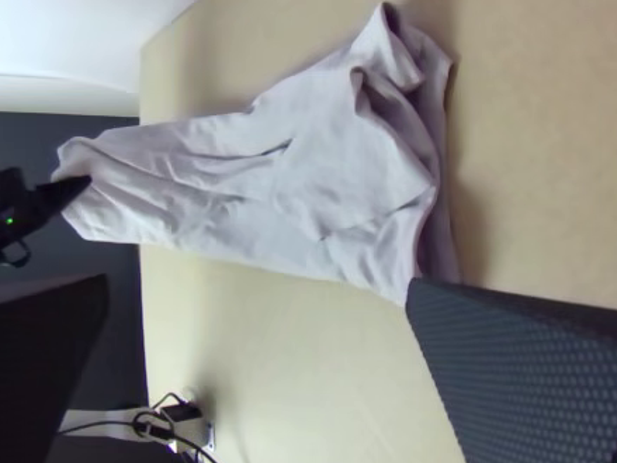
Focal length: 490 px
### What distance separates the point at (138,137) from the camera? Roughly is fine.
66 centimeters

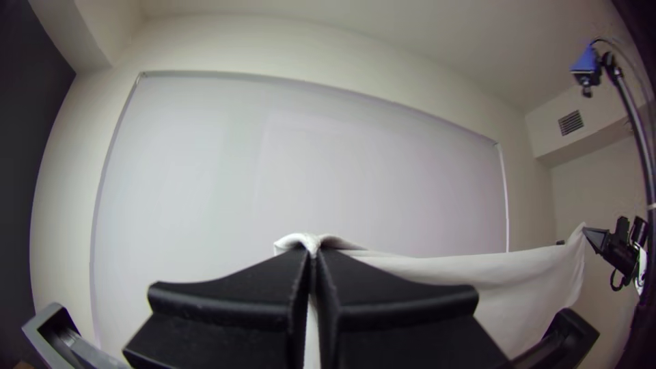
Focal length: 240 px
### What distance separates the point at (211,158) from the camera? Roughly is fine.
68 centimeters

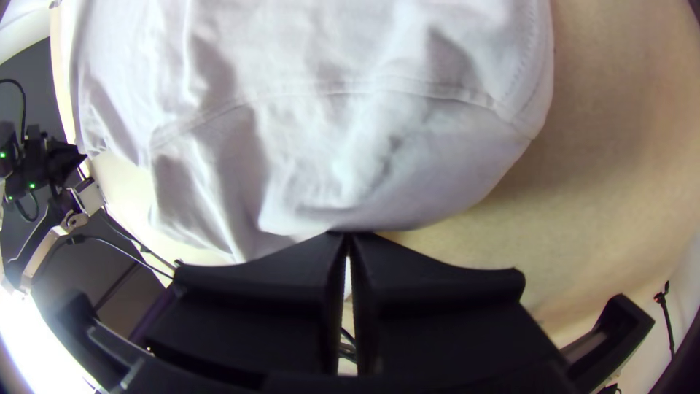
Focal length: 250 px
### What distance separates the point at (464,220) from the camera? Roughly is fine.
11 centimeters

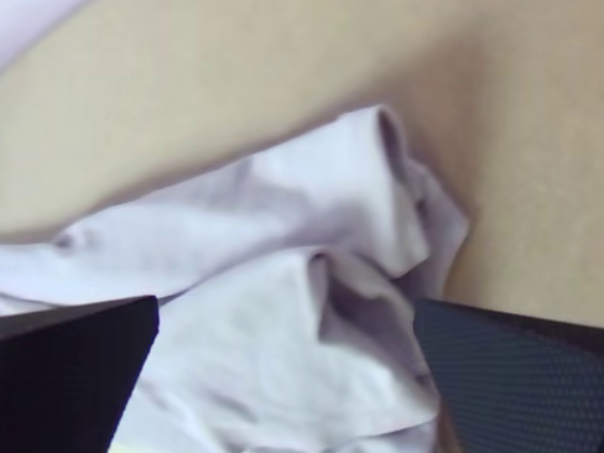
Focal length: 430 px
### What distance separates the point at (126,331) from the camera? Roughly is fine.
9 centimeters

